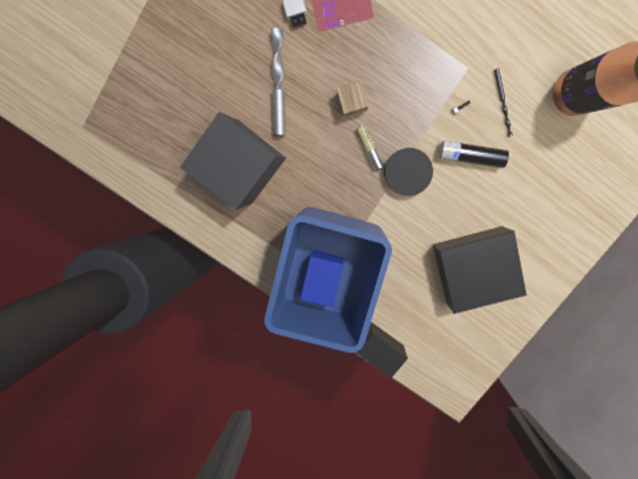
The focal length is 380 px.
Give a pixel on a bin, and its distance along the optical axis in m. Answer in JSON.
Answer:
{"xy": [351, 288], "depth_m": 0.406}

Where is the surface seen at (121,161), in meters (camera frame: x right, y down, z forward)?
(-0.196, -0.078, 0.405)

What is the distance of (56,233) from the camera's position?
3.997ft

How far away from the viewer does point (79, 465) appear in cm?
136.5

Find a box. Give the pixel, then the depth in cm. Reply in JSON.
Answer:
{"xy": [480, 269], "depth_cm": 36.2}

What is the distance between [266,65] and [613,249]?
2.420 feet

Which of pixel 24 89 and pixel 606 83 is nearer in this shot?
pixel 606 83

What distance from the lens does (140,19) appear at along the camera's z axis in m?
0.377

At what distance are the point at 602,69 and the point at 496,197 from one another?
139 mm

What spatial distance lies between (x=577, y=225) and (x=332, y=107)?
0.281 meters

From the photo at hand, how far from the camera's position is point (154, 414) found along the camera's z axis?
1.308 metres

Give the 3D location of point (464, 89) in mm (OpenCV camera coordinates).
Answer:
(144, -147, 364)

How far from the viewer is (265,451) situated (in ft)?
4.278

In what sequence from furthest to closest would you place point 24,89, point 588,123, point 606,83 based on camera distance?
point 24,89 > point 588,123 > point 606,83

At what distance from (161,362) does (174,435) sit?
263 millimetres

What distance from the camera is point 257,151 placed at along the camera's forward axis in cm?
33.2

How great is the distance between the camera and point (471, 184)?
379 mm

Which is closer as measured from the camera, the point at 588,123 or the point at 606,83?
the point at 606,83

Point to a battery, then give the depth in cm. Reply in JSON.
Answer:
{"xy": [370, 148], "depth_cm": 37.0}

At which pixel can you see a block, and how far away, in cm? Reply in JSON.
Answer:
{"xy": [322, 278], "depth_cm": 37.5}

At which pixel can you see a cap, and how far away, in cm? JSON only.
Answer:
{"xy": [408, 172], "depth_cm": 36.9}

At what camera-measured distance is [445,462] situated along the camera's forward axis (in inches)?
49.64
